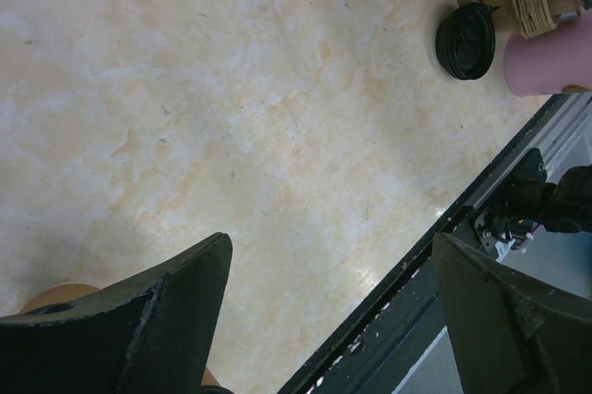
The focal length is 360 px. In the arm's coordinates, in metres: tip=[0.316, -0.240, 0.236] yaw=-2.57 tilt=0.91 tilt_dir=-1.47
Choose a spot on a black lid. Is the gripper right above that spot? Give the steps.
Black lid: at (466, 41)
Going straight down, the gripper lands at: (213, 199)
Error right in the picture ≈ 0.319 m
Error up in the picture ≈ 0.195 m
Picture right, in the arm's axes = (cos(yaw), sin(yaw)) = (cos(-2.57), sin(-2.57)) = (-0.841, -0.541)
Picture up, in the arm's axes = (-sin(yaw), cos(yaw)) = (0.541, -0.841)
Move = error right × picture right + error up × picture up = 0.319 × (-0.841, -0.541) + 0.195 × (0.541, -0.841) = (-0.163, -0.337) m
New position = tip + move = (0.316, -0.240) + (-0.163, -0.337) = (0.153, -0.577) m
Distance to move = √((-0.163)² + (-0.337)²) = 0.374 m
Lined up (within 0.02 m)? 0.374 ≥ 0.02, so no
